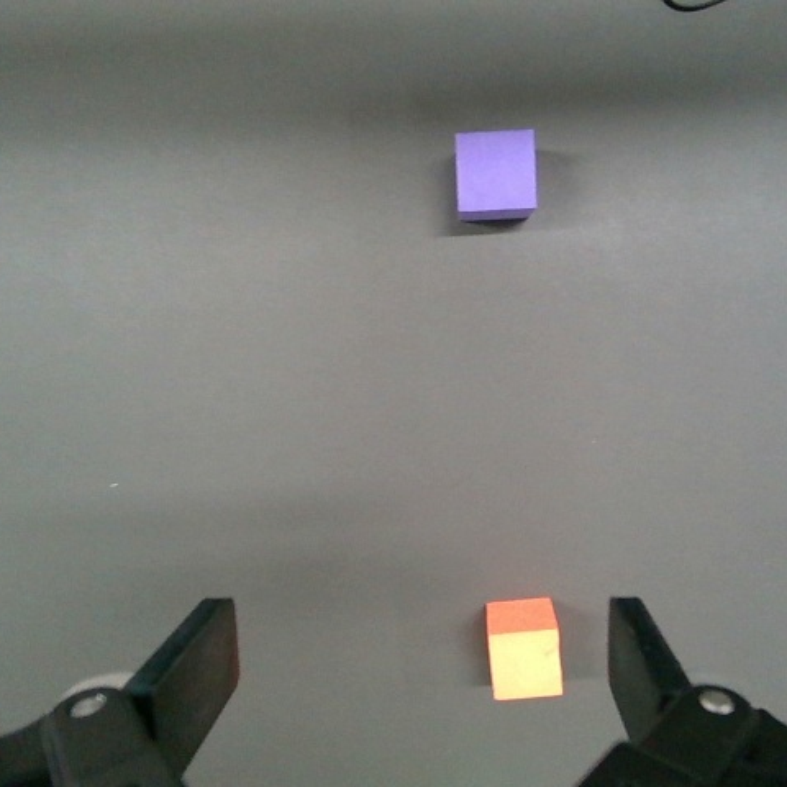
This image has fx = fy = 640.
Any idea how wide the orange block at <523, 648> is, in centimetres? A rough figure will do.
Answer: 6 cm
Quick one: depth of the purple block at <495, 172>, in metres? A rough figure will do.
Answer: 0.50 m
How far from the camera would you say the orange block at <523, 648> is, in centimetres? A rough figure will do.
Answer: 55 cm
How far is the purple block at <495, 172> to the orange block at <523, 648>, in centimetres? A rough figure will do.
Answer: 40 cm
